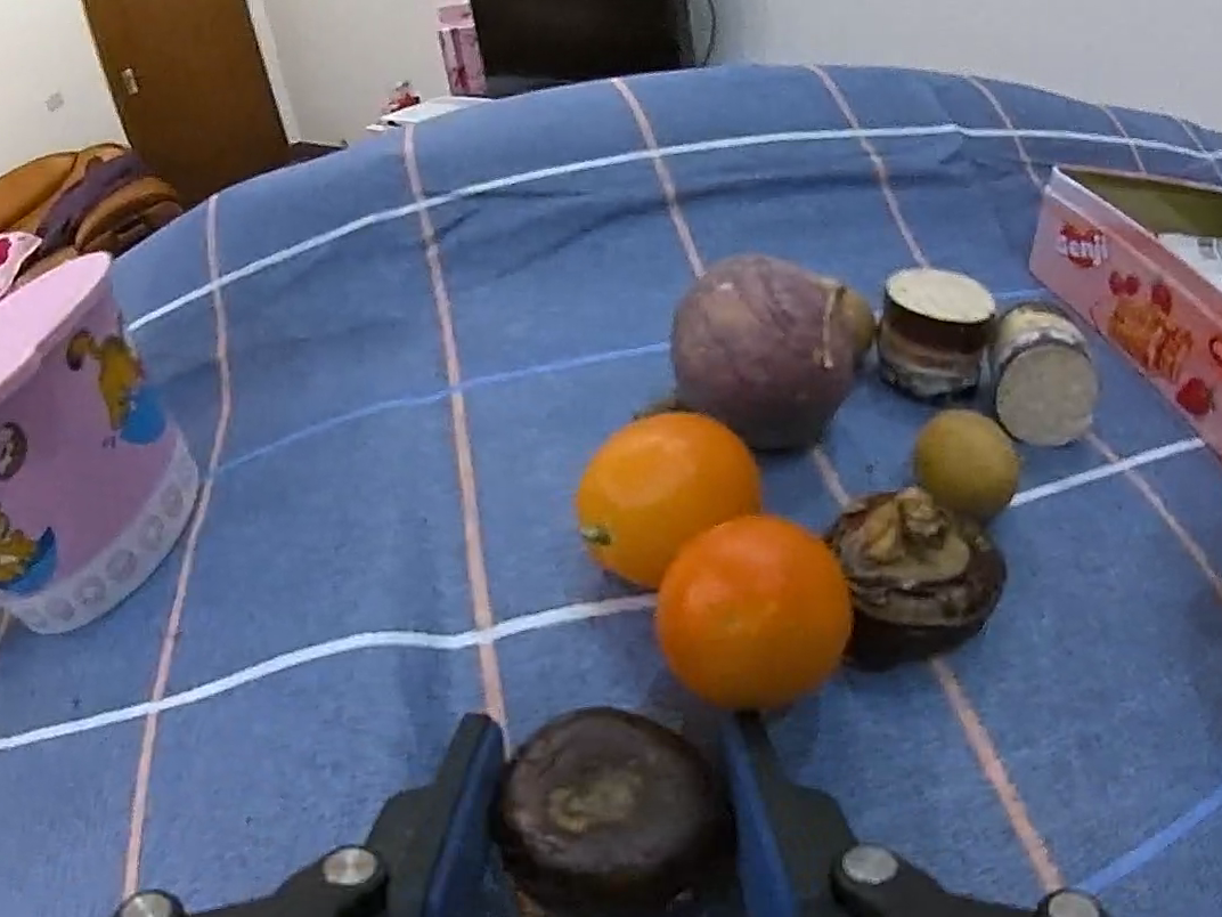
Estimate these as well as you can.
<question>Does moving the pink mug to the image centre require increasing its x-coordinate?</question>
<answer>yes</answer>
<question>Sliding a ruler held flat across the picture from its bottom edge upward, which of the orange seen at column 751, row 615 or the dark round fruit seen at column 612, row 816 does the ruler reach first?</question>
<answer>the dark round fruit</answer>
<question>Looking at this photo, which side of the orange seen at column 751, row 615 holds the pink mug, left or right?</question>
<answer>left</answer>
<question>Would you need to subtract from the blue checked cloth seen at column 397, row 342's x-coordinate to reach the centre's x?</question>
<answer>no</answer>
